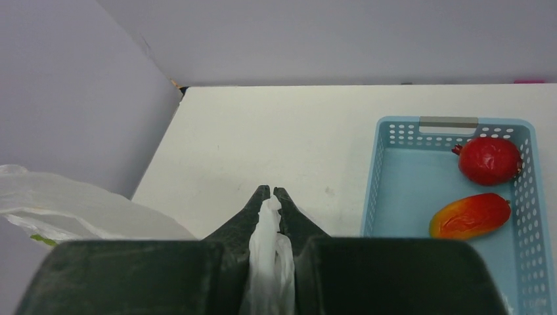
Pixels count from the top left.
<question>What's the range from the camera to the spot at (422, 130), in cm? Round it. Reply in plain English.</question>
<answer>The spot at (422, 130) appears at a camera distance of 51 cm.</answer>
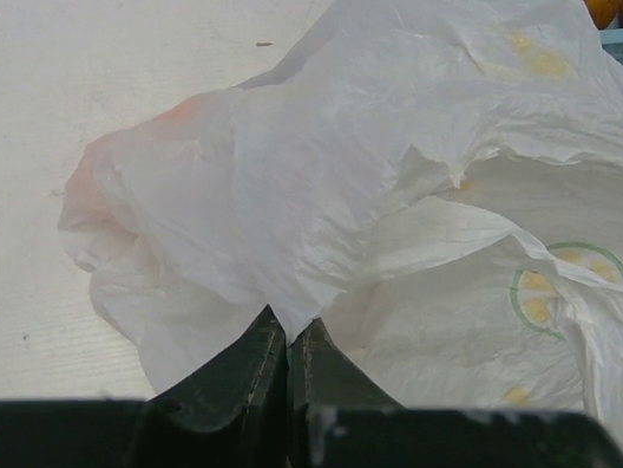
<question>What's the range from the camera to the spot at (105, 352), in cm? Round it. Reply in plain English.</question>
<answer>The spot at (105, 352) appears at a camera distance of 32 cm.</answer>
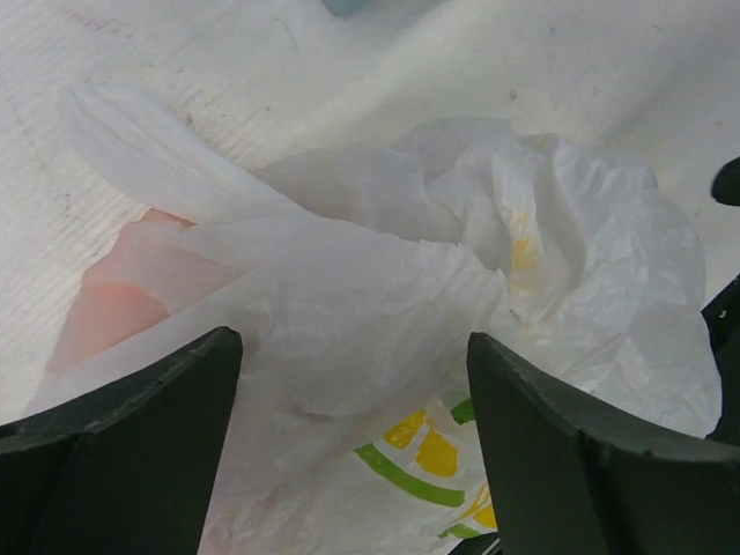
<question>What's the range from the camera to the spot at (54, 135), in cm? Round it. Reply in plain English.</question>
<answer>The spot at (54, 135) appears at a camera distance of 23 cm.</answer>
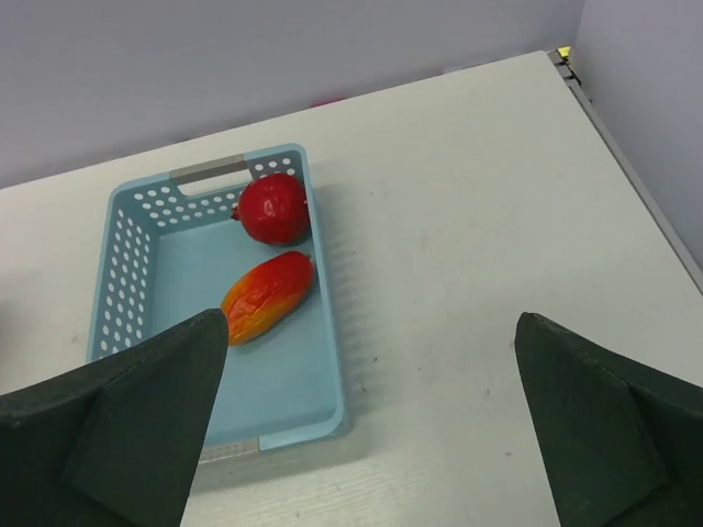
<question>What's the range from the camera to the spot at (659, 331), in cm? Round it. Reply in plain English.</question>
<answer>The spot at (659, 331) appears at a camera distance of 41 cm.</answer>
